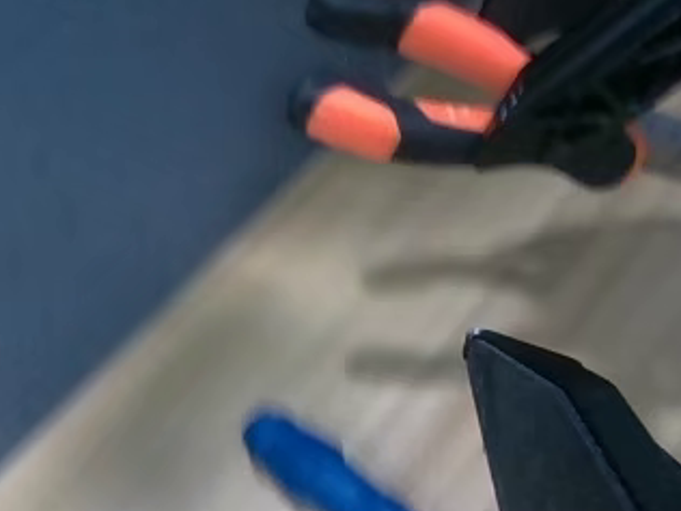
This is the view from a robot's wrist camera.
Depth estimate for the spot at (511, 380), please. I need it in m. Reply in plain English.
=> The spot at (511, 380) lies at roughly 0.119 m from the camera.
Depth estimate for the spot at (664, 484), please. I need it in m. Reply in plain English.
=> The spot at (664, 484) lies at roughly 0.093 m from the camera.
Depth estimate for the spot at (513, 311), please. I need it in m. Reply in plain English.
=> The spot at (513, 311) lies at roughly 0.320 m from the camera.
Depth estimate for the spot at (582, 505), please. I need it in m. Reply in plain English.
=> The spot at (582, 505) lies at roughly 0.098 m from the camera.
